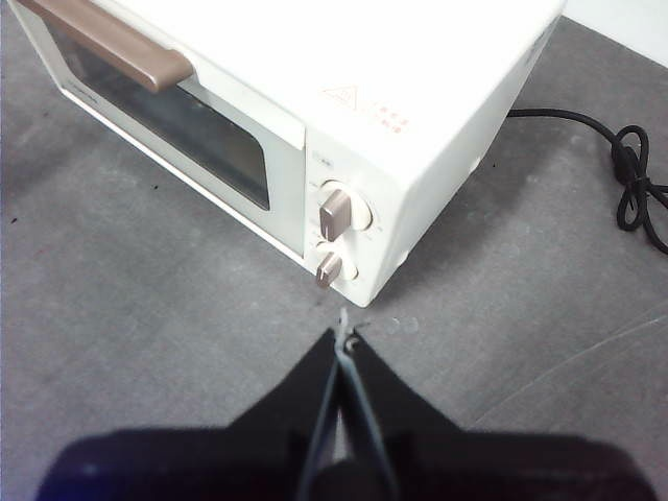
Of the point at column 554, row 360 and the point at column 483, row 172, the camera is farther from the point at column 483, row 172.
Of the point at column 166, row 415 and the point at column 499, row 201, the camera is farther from the point at column 499, row 201.
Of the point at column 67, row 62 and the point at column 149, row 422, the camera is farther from the point at column 67, row 62.
